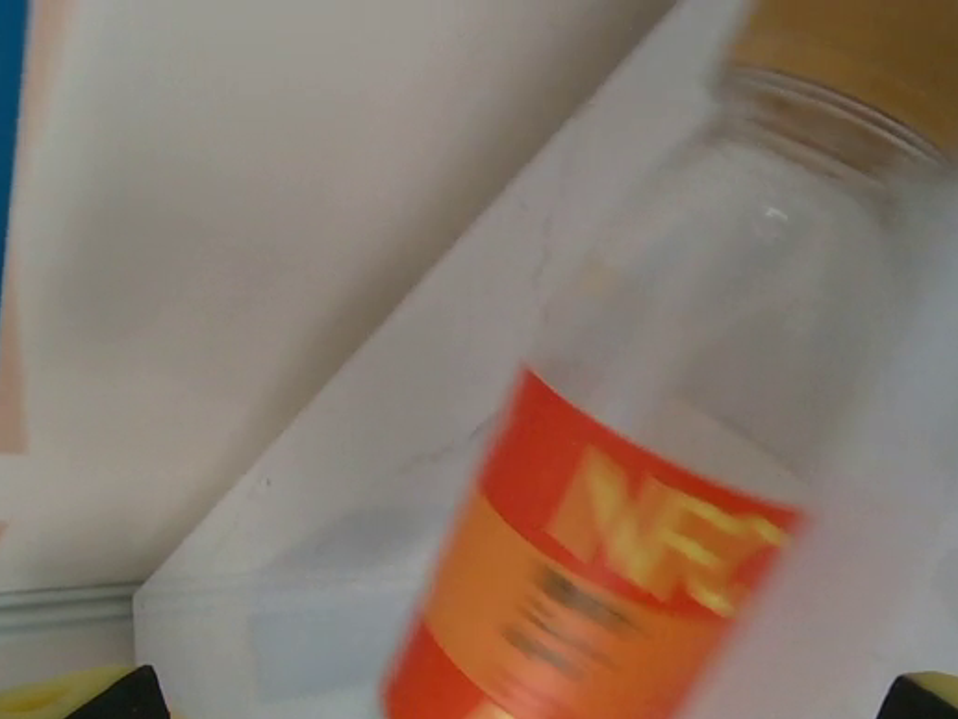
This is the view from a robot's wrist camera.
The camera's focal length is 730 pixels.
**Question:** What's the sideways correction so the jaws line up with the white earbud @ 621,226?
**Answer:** There isn't a white earbud in this view.

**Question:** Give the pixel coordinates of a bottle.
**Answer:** 634,575

